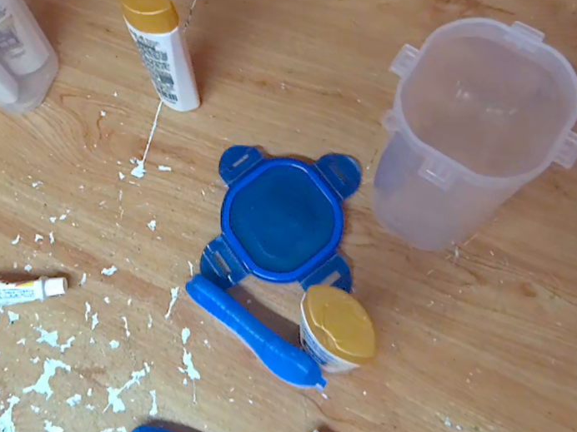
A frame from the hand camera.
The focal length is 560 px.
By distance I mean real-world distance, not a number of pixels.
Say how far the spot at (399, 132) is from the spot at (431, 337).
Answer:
15.7 cm
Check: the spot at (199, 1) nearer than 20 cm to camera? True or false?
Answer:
false
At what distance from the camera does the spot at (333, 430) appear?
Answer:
37.0 cm
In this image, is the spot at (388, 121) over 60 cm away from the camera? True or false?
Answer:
false
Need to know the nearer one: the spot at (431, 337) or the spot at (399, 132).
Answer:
the spot at (399, 132)
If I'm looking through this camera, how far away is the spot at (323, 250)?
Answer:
39.8 cm
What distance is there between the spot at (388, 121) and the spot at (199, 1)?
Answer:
25.4 cm
